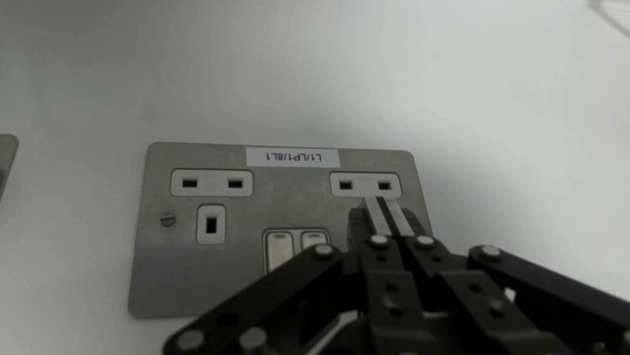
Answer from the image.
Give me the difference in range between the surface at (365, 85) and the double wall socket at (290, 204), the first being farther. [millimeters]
51 millimetres.
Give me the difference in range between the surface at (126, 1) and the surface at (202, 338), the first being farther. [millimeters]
155 millimetres.
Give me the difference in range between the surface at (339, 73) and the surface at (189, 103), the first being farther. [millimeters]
35 millimetres.
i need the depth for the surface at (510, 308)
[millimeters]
91 millimetres.
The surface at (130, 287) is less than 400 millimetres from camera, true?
Yes.
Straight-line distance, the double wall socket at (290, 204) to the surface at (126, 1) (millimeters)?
169 millimetres.
